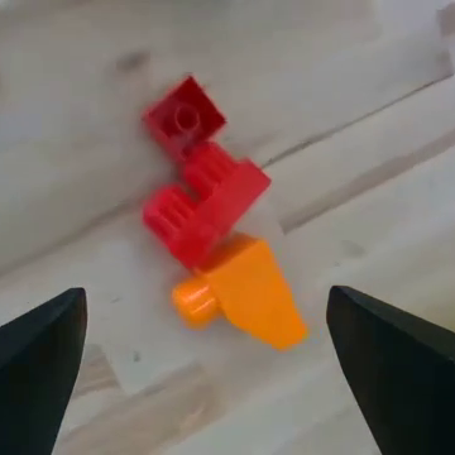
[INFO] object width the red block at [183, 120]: 3.4 cm.
